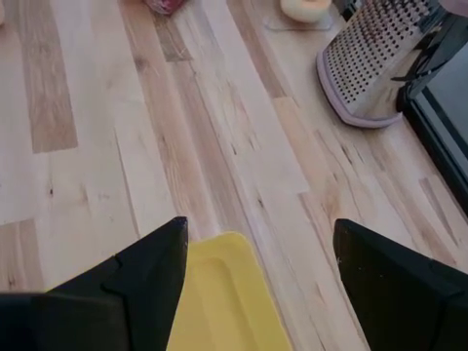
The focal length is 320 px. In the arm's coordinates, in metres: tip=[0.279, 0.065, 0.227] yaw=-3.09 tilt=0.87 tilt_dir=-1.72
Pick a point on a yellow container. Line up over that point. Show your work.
Yellow container: pixel (226, 320)
Spot straight below the gripper: (189, 305)
Gap right in the picture ≈ 0.038 m
Gap up in the picture ≈ -0.013 m
Picture right, in the arm's axes = (cos(yaw), sin(yaw)) = (cos(-3.09), sin(-3.09)) = (-0.999, -0.052)
Picture up, in the arm's axes = (-sin(yaw), cos(yaw)) = (0.052, -0.999)
Move = gap right × picture right + gap up × picture up = 0.038 × (-0.999, -0.052) + (-0.013) × (0.052, -0.999) = (-0.039, 0.011) m
Goal = tip + move = (0.279, 0.065) + (-0.039, 0.011) = (0.240, 0.076) m
Length of the move = √((-0.039)² + 0.011²) = 0.041 m
Lined up before moving (within 0.02 m)? 0.041 ≥ 0.02, so no
